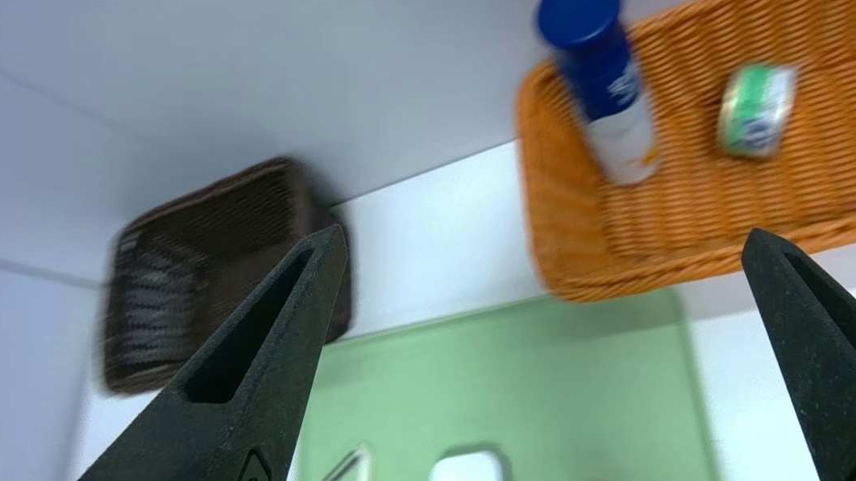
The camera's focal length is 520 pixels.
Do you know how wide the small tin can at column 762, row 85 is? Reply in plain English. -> It measures about 4.2 centimetres.
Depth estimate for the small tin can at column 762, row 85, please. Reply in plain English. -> 34.4 centimetres.
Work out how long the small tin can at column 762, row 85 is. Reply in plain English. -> I'd put the small tin can at column 762, row 85 at 6.1 centimetres.
